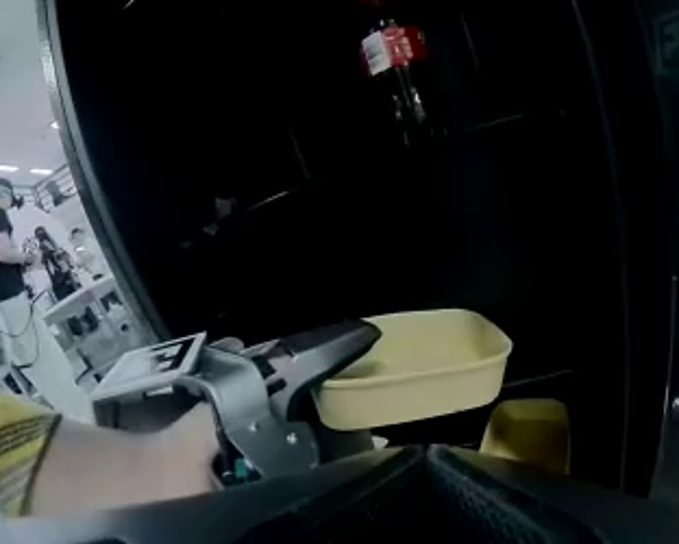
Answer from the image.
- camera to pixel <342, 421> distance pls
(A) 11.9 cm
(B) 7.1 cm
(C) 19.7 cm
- (C)
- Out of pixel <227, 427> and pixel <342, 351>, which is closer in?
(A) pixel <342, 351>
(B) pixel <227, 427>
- (B)
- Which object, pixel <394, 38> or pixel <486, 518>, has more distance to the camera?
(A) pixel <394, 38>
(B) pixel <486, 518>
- (A)
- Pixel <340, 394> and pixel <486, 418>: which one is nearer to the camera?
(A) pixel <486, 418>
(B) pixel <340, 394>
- (B)
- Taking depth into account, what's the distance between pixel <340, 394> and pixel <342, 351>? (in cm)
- 3.0 cm.
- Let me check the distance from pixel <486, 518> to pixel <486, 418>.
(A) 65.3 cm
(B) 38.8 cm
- (B)
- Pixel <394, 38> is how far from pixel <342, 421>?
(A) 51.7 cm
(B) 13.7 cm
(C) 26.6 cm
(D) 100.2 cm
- (C)
